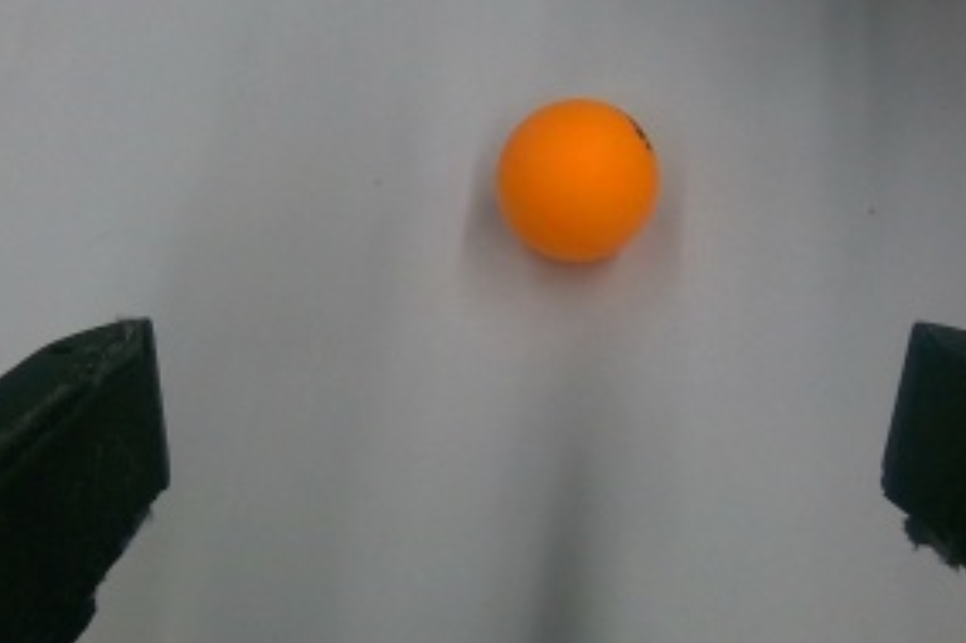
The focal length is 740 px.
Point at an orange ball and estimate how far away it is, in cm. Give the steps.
Position in the image: (576, 185)
Opposite edges: (498, 180), (658, 180)
Span in the image = 658 − 498 = 160 px
Actual span ≈ 3.8 cm
Depth = focal length × actual span / span in the image = 740 × 3.8 / 160 = 17.6 cm
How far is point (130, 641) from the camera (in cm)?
18.7
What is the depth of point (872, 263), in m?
0.195
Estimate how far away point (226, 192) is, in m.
0.230
